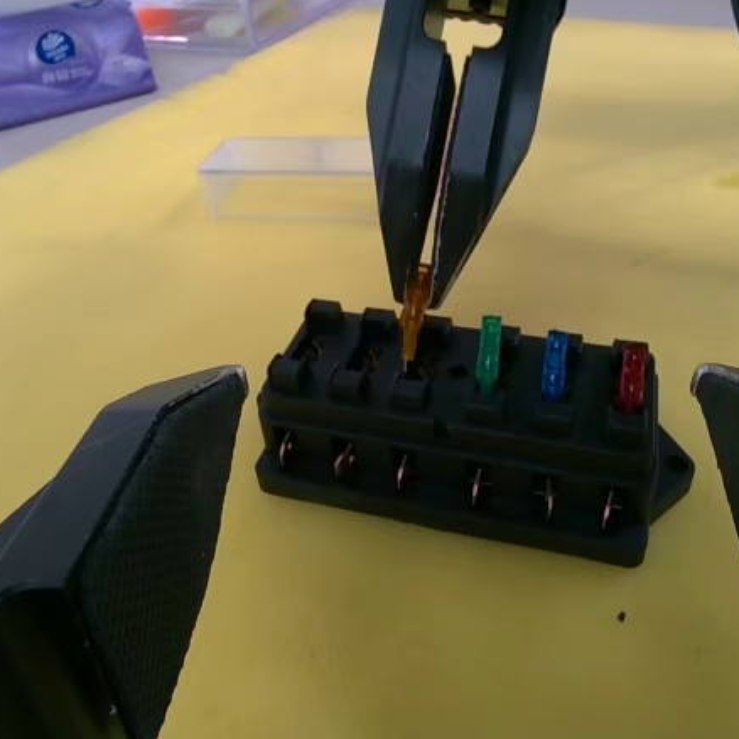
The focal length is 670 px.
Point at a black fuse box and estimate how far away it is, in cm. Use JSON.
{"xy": [569, 473], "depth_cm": 14.3}
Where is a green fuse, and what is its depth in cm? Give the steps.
Position in the image: (486, 372)
Endpoints: (485, 394), (491, 316)
Size in pixels = sqrt((491 - 485)**2 + (394 - 316)**2) = 78 px
True size ~ 1.9 cm
Depth = focal length * true size / size in pixels = 670 * 1.9 / 78 = 16.3 cm
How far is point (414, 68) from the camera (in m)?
0.135
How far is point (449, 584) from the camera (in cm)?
14.7
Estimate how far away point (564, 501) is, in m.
0.149
